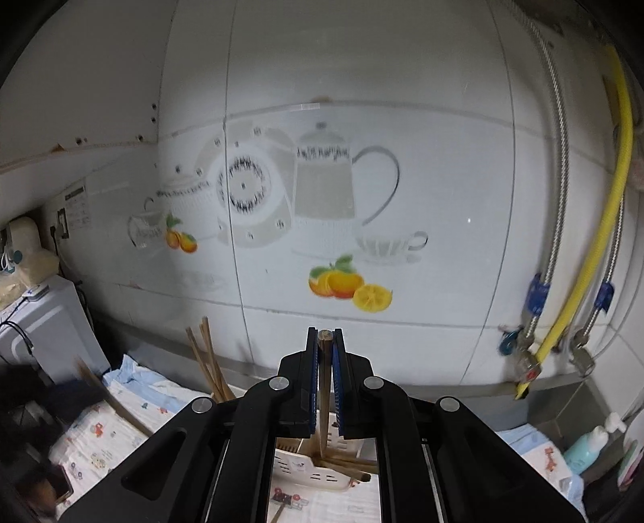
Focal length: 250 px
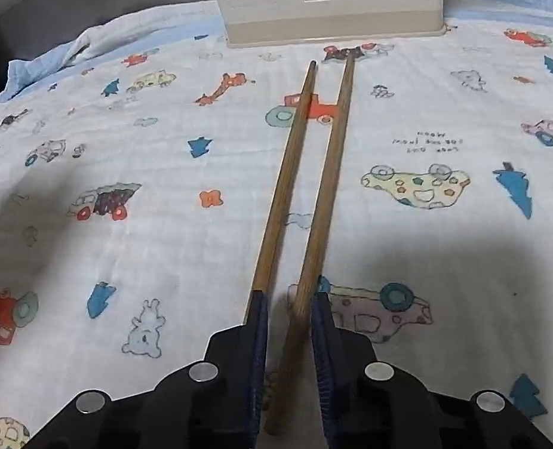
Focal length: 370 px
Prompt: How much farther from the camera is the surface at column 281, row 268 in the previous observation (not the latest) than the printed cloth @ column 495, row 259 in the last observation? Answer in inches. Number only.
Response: 6.5

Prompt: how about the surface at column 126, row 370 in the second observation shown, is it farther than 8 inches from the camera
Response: nope

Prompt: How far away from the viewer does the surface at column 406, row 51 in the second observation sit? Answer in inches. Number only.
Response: 9.3

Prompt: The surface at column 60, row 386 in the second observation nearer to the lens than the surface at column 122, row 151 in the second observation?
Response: yep

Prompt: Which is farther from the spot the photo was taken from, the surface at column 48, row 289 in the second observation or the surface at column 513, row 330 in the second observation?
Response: surface at column 48, row 289 in the second observation

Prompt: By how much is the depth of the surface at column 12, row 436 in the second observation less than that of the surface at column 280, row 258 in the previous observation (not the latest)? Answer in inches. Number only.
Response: 6.8

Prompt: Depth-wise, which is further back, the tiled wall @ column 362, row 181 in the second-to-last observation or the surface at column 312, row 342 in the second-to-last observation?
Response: tiled wall @ column 362, row 181 in the second-to-last observation

